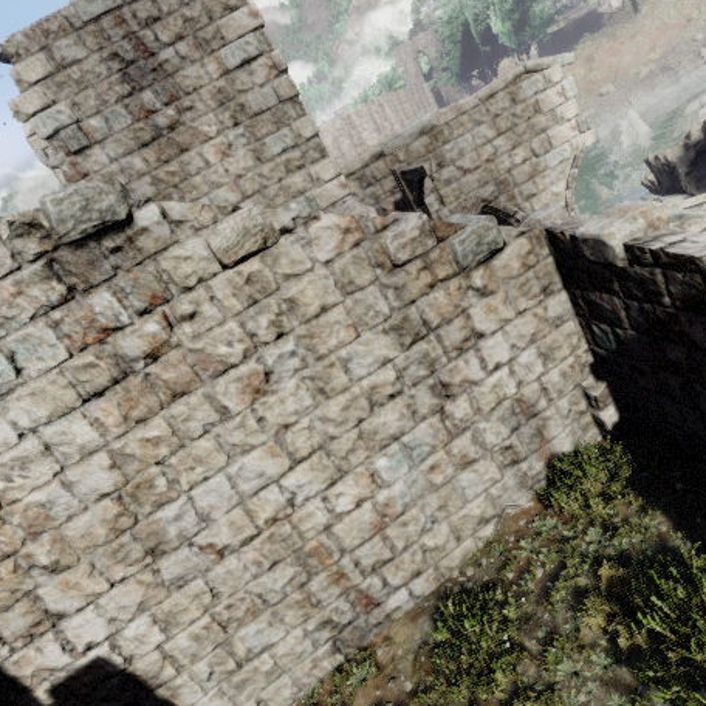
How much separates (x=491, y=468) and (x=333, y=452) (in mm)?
2280

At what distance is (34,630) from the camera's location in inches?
225

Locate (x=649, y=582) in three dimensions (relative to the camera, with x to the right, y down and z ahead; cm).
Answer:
(309, 236, 517)

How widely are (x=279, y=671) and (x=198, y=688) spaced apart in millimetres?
963

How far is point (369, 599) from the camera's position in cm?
679

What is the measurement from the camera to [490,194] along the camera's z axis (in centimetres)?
1138

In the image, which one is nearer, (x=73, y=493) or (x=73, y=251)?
(x=73, y=251)

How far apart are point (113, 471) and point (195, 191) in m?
5.96

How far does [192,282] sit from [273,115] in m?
5.52

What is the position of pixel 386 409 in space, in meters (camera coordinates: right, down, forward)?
(0.43, 0.67, 6.19)

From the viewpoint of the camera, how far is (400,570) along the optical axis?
679cm

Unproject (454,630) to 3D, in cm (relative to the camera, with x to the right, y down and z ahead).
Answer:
(120, 318, 594)

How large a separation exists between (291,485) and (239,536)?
827mm

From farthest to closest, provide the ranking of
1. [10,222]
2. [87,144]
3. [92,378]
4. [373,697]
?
[87,144], [373,697], [92,378], [10,222]

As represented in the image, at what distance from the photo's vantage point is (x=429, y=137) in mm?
10775

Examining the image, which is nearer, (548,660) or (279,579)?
(548,660)

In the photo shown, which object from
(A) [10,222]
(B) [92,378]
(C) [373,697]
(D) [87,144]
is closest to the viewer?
(A) [10,222]

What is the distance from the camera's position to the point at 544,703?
5110 millimetres

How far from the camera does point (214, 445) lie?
5723mm

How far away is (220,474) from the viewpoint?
19.1 feet

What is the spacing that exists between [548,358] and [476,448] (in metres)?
1.59

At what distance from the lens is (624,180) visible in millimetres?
23425

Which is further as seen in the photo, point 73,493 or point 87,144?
point 87,144
